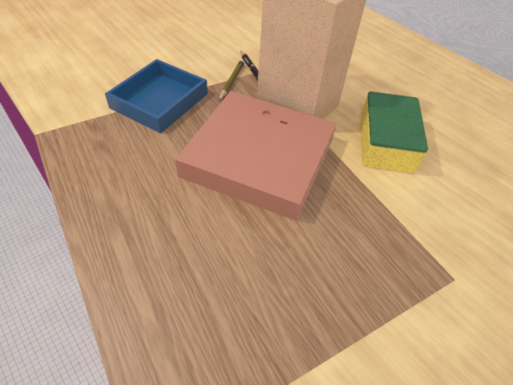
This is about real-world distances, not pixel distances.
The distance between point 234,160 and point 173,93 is 17.3 centimetres.
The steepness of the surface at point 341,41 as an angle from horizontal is 90°.
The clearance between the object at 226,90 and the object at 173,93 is 1.8 centimetres.
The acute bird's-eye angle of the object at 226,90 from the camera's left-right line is 73°.
